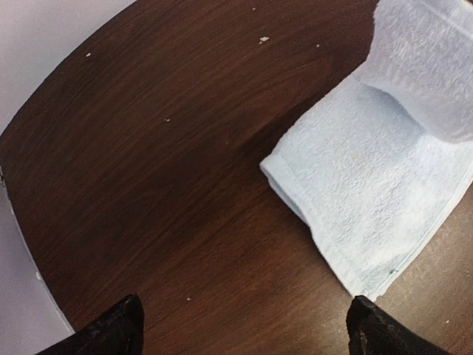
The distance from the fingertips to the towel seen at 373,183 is 0.157 metres.
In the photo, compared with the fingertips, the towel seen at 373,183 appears higher.
